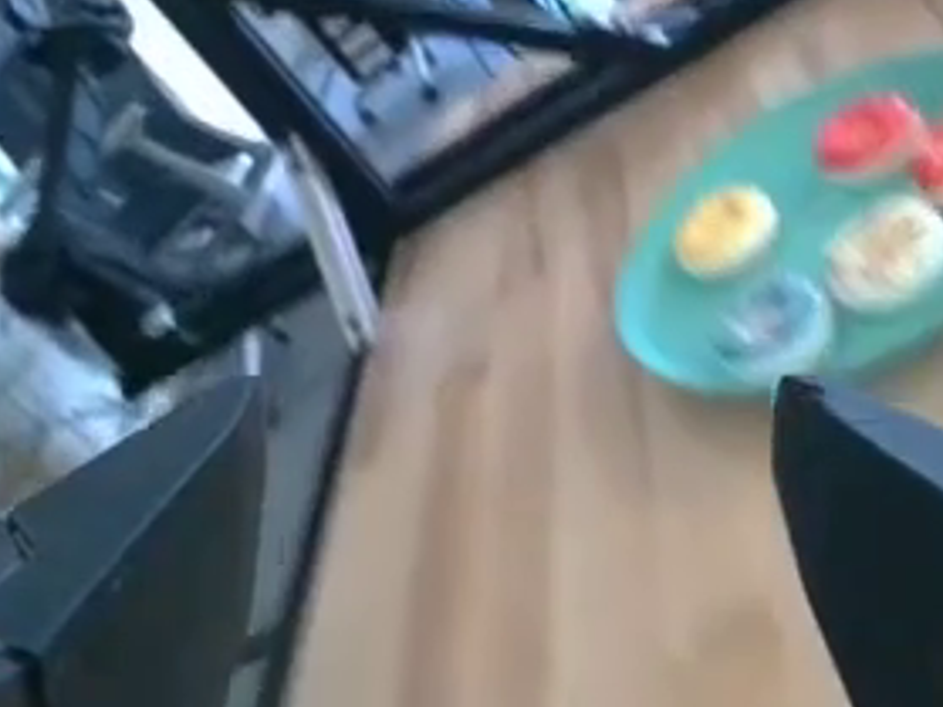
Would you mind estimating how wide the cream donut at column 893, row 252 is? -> About 4.7 cm across.
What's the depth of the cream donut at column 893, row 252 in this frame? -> About 40.9 cm.
